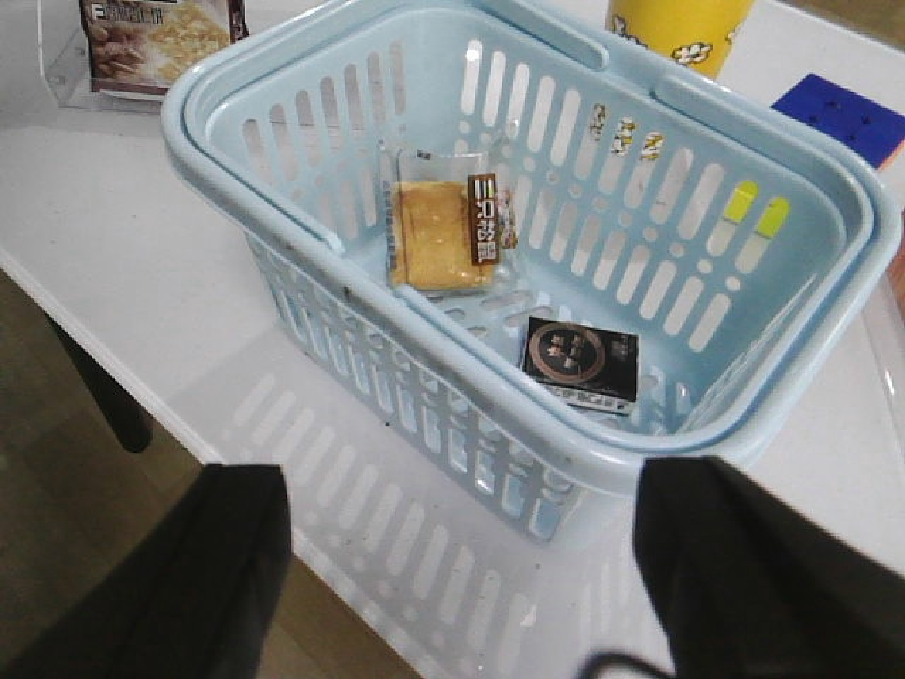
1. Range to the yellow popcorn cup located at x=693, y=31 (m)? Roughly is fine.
about 0.51 metres
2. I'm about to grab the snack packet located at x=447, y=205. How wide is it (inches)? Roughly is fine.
about 3 inches
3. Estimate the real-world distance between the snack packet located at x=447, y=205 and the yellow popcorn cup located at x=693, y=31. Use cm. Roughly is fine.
about 22 centimetres
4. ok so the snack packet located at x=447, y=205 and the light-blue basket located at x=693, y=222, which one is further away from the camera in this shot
the snack packet
